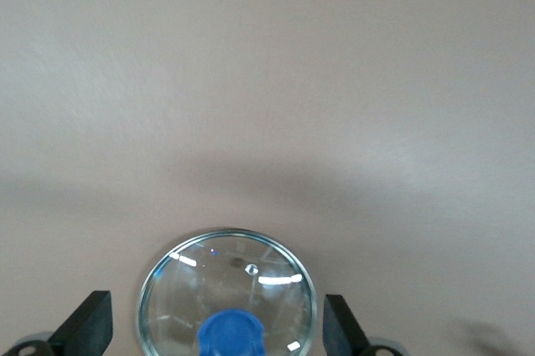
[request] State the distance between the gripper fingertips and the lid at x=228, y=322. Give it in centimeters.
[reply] 14.7
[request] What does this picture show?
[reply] A round clear glass lid with a blue knob sits on a plain pale surface, between the two black fingers of a gripper.
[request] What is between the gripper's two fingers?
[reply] A glass lid with a blue knob
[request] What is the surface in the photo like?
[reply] It is a plain, smooth, greyish-beige surface.
